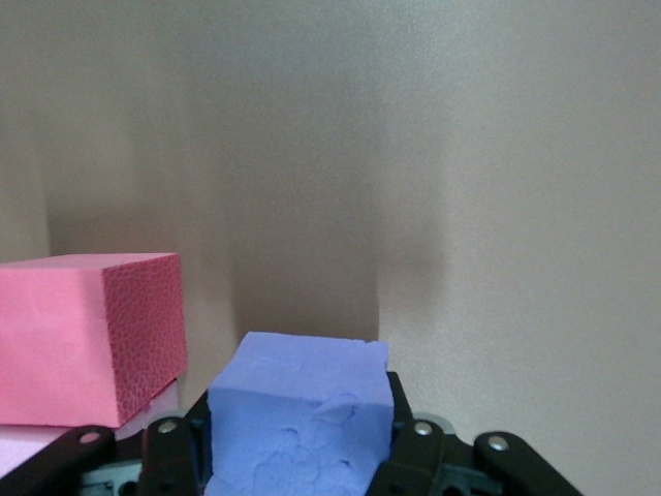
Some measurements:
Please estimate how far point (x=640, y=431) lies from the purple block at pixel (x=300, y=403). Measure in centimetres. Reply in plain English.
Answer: I get 17.3 cm.
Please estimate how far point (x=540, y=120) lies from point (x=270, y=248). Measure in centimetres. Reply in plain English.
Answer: I get 13.7 cm.
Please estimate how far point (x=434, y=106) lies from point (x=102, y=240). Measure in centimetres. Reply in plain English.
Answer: I get 17.5 cm.
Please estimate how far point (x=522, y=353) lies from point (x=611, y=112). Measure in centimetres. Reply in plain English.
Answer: I get 11.6 cm.
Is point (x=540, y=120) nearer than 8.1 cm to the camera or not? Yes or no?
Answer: no
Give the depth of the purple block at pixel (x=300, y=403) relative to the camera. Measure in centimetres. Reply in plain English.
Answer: Depth: 12.0 cm.
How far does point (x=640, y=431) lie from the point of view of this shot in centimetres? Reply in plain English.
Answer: Depth: 18.7 cm.
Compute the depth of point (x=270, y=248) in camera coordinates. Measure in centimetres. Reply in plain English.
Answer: It's about 19.5 cm away.
